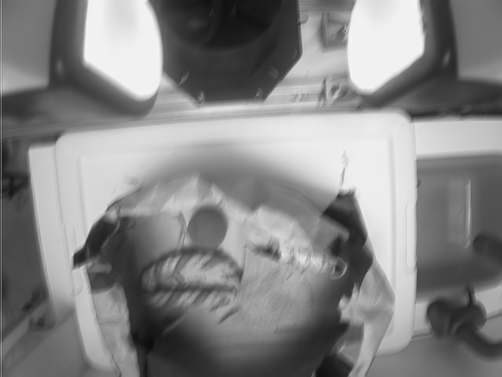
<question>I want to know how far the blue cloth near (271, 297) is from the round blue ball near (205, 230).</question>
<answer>About 4.1 inches.</answer>
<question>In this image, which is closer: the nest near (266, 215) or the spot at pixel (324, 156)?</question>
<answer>The nest near (266, 215).</answer>
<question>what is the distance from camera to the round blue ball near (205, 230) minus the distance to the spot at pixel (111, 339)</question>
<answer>About 2.9 inches.</answer>
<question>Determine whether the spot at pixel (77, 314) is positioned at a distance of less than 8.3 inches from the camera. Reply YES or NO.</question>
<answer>NO.</answer>
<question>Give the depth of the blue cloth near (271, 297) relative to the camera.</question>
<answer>About 11.2 inches.</answer>
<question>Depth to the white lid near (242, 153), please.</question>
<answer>About 11.1 inches.</answer>
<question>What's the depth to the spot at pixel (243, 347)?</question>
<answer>About 11.7 inches.</answer>
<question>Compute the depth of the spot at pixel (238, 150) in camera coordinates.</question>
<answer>About 11.1 inches.</answer>
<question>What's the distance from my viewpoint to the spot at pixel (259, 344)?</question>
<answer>About 11.7 inches.</answer>
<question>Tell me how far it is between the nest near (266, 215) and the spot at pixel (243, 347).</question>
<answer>About 8.0 inches.</answer>
